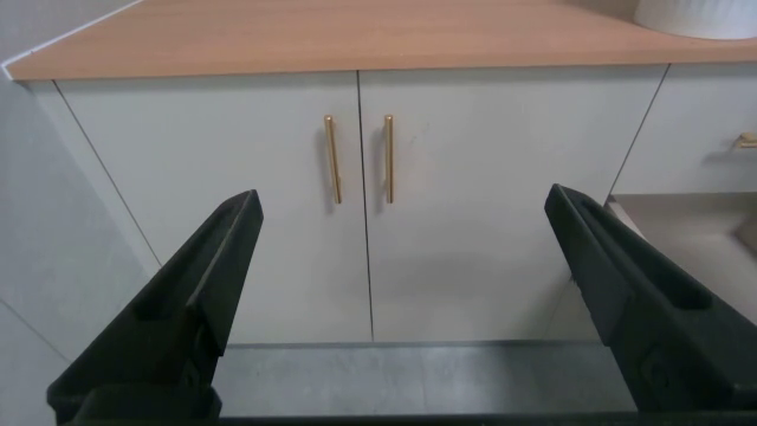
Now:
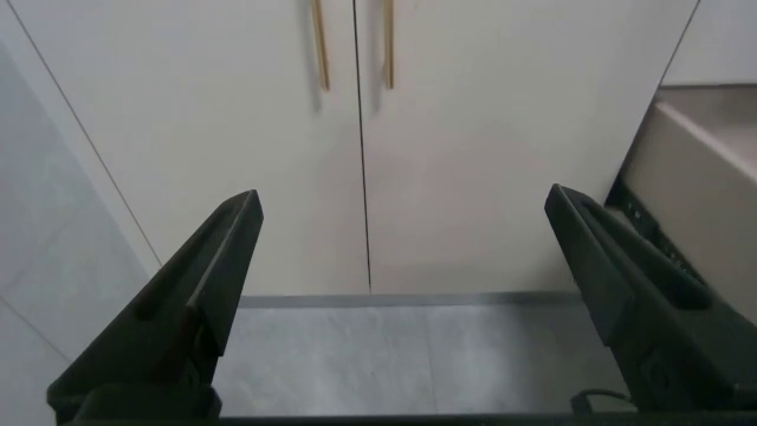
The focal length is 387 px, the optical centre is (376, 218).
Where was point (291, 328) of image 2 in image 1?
[303, 367]
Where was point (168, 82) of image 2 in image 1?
[208, 194]
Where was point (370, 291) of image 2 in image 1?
[373, 339]
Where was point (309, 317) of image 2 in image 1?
[318, 357]
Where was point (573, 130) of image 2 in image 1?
[542, 223]
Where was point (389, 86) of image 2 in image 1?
[390, 201]
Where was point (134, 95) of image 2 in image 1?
[179, 202]
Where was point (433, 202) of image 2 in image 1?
[426, 274]
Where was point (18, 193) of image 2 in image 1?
[89, 287]
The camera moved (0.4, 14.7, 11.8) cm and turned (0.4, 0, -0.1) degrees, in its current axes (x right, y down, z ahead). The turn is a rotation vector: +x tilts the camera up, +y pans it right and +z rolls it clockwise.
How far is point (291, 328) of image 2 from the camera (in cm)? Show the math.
In image 1: (303, 367)
Lens distortion: small
With the camera's turn undone = (303, 367) rotated by (-0.4, 0, 0.1) degrees = (303, 370)
Shift in y = 370 - 328 = 42 px
Pixels from centre = 370 - 218 = 152 px
Depth = (focal length * move down - pixels from centre * move ahead) / shift = (387 * 14.7 - 152 * 11.8) / 42 = (5688.9 - 1793.6) / 42 = 3895.3 / 42 = 92.7 cm
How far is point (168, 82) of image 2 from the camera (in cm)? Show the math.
In image 1: (208, 194)
Lens distortion: small
With the camera's turn undone = (208, 194) rotated by (-0.4, 0, 0.1) degrees = (208, 196)
Shift in y = 196 - 82 = 114 px
Pixels from centre = 196 - 218 = -22 px
Depth = (focal length * move down - pixels from centre * move ahead) / shift = (387 * 14.7 - (-22) * 11.8) / 114 = (5688.9 - (-259.6)) / 114 = 5948.5 / 114 = 52.2 cm
